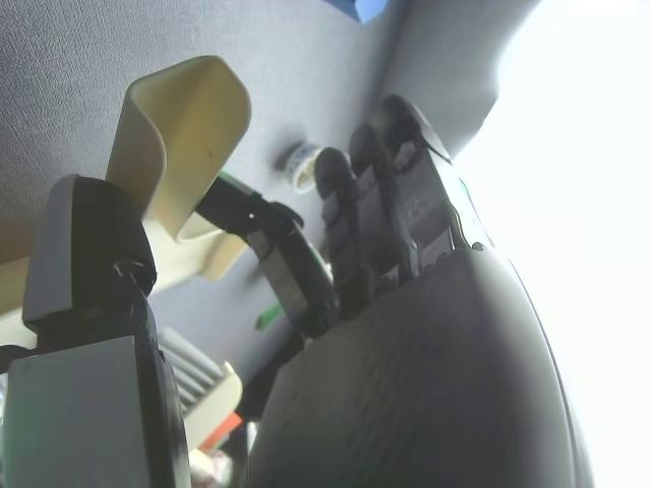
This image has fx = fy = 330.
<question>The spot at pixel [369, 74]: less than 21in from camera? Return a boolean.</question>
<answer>True</answer>
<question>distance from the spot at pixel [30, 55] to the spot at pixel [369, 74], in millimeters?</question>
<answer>240mm</answer>
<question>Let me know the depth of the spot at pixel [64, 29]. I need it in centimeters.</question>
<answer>10.3cm</answer>
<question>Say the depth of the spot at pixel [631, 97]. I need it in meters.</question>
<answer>0.245m</answer>
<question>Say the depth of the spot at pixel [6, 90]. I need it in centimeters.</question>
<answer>10.1cm</answer>
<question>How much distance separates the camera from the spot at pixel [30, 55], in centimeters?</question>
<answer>10.0cm</answer>
